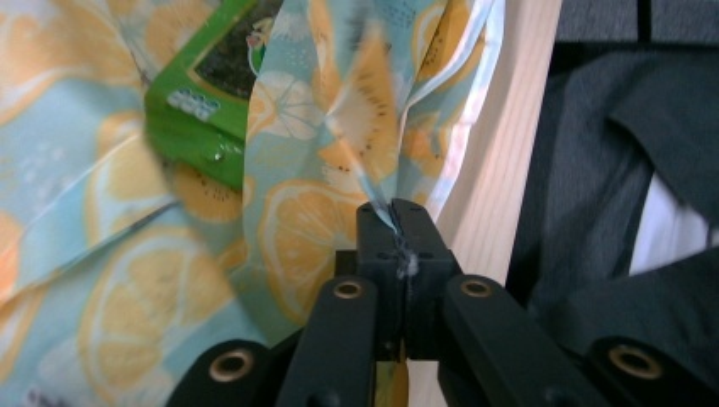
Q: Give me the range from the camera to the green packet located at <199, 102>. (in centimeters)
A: 17.6 centimeters.
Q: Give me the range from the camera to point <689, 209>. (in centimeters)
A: 19.8 centimeters.
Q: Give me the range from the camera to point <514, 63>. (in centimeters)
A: 18.2 centimeters.
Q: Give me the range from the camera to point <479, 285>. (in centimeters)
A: 7.3 centimeters.
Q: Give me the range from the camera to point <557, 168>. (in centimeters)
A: 22.9 centimeters.
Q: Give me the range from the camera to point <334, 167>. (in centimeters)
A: 13.2 centimeters.
